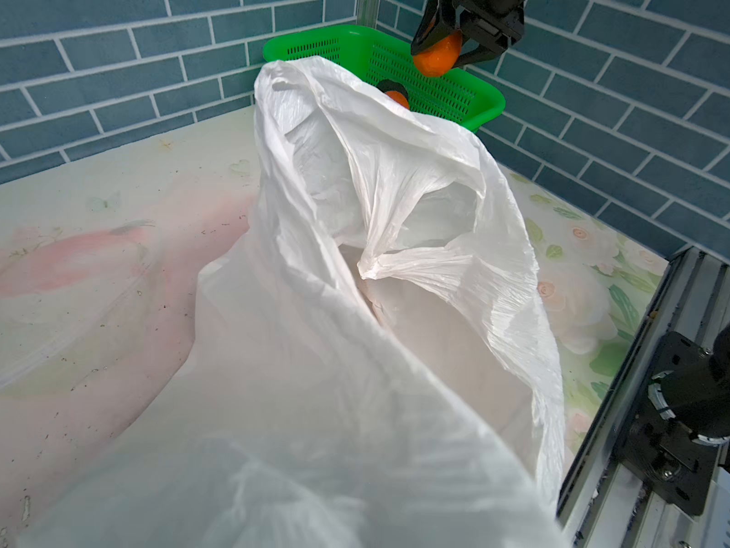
Input: Which of these two is further from the camera: pixel (510, 108), pixel (114, 37)?
Output: Pixel (510, 108) is more distant.
Input: Which of these two is further from the camera: pixel (154, 91), pixel (1, 525)?
Output: Pixel (154, 91) is more distant.
Input: Which of these two is further from the camera: pixel (395, 166), pixel (204, 131)?
Output: Pixel (204, 131) is more distant.
Input: Where along the depth axis is pixel (104, 359), counting from the camera?
Output: Approximately 275 millimetres.
